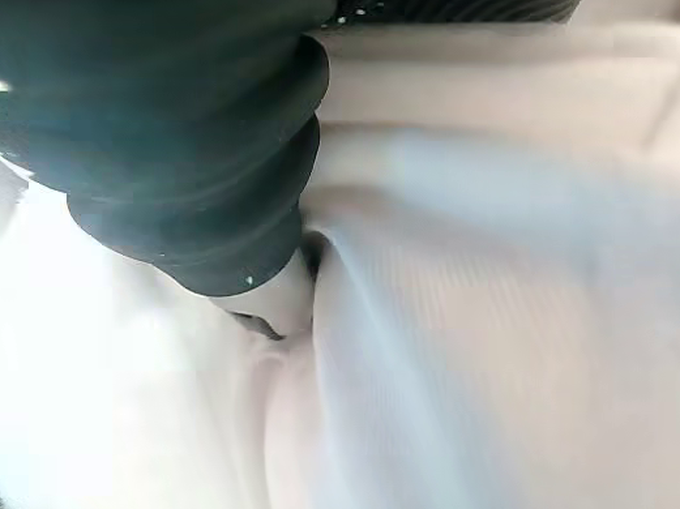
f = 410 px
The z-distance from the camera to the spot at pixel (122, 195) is 6 cm.
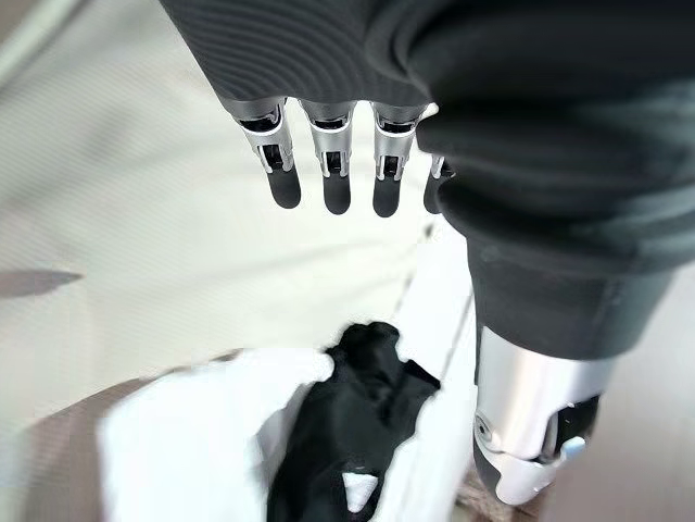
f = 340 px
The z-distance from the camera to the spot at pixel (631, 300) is 5 cm.
